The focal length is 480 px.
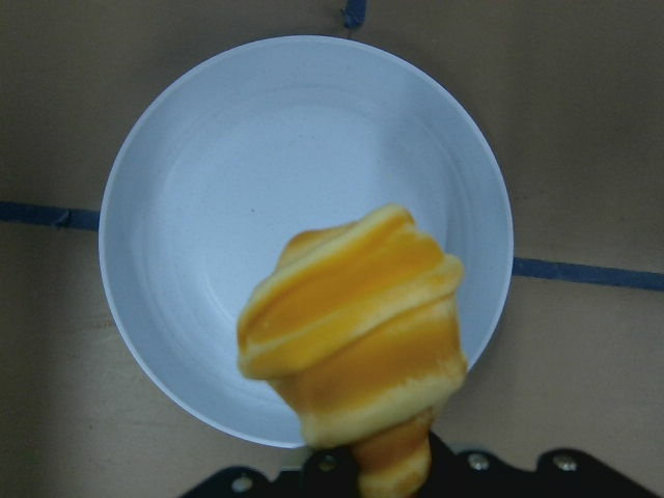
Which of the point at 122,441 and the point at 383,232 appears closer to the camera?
the point at 383,232

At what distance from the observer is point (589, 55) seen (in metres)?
0.261

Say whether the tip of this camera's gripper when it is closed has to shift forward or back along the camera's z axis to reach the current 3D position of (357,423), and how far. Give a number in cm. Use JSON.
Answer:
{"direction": "back", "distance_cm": 5.2}

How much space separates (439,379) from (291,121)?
172 mm

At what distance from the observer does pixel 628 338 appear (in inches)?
11.01

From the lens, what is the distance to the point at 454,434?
277mm

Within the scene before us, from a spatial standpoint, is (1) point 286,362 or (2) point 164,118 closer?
(1) point 286,362

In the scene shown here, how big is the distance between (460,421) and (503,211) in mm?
125

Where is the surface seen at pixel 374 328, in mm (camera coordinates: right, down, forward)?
(8, 19, 110)

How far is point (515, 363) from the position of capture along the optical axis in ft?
0.904

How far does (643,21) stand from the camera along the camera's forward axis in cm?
26.1

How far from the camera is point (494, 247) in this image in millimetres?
244

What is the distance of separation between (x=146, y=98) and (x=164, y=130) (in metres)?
0.030

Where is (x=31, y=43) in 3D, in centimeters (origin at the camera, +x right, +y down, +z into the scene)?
(-15.4, -10.2, 24.0)

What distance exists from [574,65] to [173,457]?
308 mm

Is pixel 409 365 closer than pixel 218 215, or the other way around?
pixel 409 365

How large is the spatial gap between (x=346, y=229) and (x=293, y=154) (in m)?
0.136

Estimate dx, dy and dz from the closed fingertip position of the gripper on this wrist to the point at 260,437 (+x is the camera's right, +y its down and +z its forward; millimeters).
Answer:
(-50, 37, 82)

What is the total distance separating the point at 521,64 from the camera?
0.259 metres

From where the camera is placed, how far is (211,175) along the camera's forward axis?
24.7 centimetres

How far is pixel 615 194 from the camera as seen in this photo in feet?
0.887

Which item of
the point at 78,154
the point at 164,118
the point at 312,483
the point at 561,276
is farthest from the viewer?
the point at 561,276

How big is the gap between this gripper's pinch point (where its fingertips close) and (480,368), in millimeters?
135

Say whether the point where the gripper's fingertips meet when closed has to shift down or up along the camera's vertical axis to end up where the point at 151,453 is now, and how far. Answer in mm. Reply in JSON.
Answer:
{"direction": "down", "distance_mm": 55}

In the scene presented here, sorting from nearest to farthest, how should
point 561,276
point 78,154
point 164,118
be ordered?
point 164,118
point 78,154
point 561,276

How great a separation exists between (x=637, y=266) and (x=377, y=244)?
0.228 meters

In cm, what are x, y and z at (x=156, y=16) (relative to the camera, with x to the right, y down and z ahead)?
(-9.2, -11.7, 24.3)
